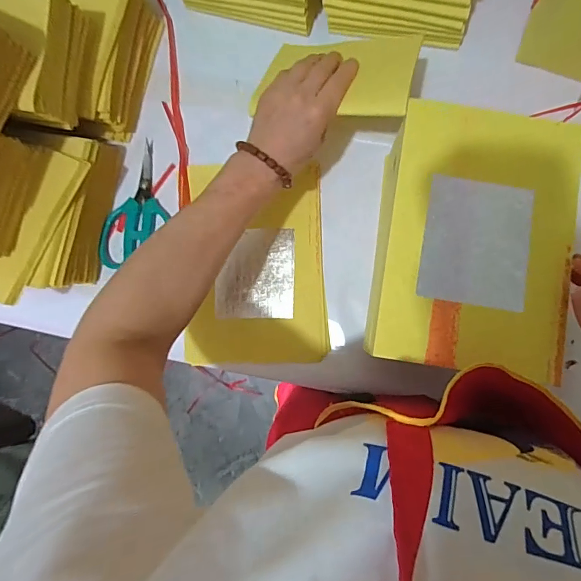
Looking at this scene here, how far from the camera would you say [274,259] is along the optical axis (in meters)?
0.485

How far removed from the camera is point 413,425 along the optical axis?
0.744ft

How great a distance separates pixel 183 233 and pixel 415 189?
19.5 cm

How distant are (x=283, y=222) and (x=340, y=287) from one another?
10.2 centimetres

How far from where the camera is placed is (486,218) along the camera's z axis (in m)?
0.325

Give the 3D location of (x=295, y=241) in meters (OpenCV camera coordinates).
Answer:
(0.009, -0.059, 0.480)

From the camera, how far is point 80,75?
45.7 centimetres

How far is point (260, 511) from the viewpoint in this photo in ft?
0.656

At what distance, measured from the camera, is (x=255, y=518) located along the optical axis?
0.196 meters

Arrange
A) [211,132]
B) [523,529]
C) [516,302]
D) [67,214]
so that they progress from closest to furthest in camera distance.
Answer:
[523,529], [516,302], [67,214], [211,132]

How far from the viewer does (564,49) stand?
398 mm

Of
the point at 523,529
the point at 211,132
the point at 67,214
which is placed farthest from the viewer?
the point at 211,132

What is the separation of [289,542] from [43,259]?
0.392 m

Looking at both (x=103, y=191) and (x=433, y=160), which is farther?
(x=103, y=191)

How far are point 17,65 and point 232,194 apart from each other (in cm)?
22.1

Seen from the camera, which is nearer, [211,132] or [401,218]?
[401,218]

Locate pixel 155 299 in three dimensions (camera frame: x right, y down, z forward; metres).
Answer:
(-0.096, 0.005, 0.319)

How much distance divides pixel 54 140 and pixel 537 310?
50.7 centimetres

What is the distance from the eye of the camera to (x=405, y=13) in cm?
43.1

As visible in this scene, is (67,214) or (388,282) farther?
(67,214)

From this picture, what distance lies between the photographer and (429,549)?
182 millimetres

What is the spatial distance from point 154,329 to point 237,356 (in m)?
0.169

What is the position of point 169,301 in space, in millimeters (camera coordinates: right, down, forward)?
(-87, 6, 326)
